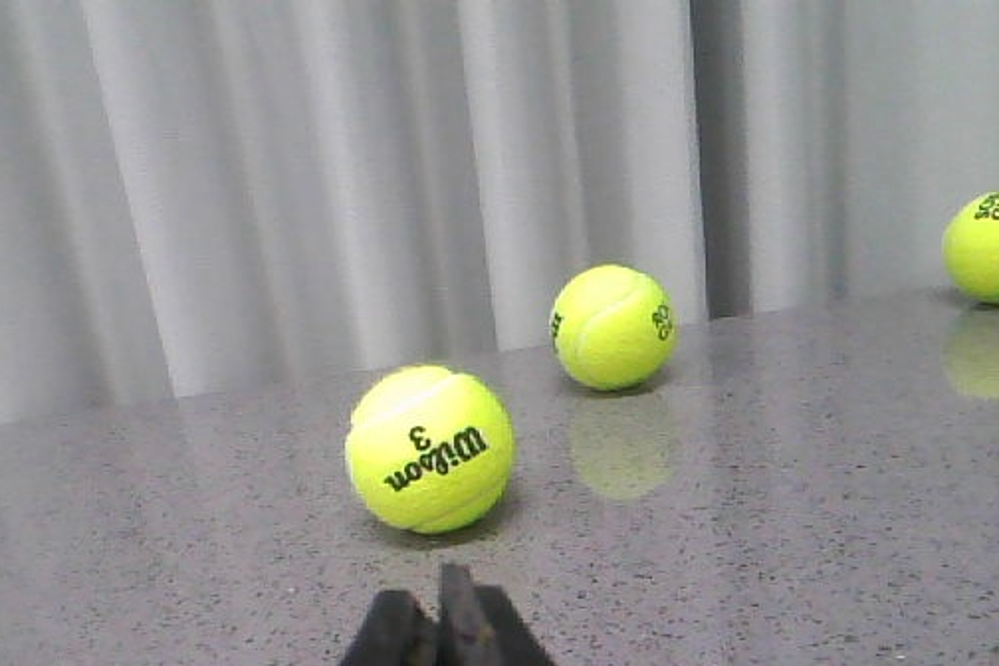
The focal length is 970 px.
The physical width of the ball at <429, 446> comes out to 6.4 cm.
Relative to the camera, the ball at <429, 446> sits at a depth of 36.6 cm.
